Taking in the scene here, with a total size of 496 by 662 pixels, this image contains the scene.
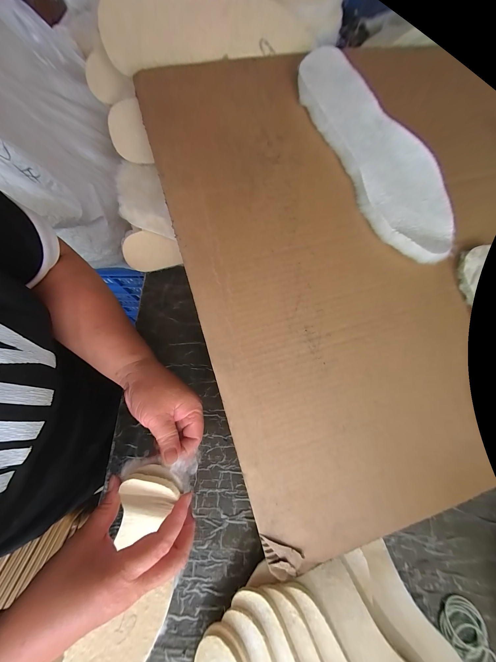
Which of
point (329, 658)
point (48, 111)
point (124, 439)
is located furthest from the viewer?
point (48, 111)

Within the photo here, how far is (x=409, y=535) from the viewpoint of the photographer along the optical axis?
0.937ft

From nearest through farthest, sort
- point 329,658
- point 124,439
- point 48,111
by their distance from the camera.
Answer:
point 329,658, point 124,439, point 48,111

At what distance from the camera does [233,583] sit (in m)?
0.272

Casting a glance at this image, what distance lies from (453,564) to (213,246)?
0.489 metres

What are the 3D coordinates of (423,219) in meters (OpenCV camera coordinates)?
(0.214, -0.136, 0.268)

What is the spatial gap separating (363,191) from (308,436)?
0.300 meters

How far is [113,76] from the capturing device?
0.292 m

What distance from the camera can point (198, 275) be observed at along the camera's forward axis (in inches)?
9.77

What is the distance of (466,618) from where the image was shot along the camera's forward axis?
0.254 meters

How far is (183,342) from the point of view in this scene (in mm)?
382

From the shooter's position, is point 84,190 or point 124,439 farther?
point 84,190

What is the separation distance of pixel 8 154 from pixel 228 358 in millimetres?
528

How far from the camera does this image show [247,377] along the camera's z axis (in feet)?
0.832

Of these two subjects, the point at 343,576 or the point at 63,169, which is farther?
the point at 63,169

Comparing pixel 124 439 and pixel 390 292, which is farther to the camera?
pixel 124 439

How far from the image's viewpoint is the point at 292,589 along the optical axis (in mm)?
237

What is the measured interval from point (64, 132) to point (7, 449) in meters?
0.585

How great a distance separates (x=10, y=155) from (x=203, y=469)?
61.3 cm

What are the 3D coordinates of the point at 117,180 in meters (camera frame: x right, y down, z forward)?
(-0.199, -0.229, 0.334)

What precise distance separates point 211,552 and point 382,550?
0.213 meters

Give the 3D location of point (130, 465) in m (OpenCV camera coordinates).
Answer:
(-0.126, 0.143, 0.234)

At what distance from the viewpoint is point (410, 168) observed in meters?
0.266
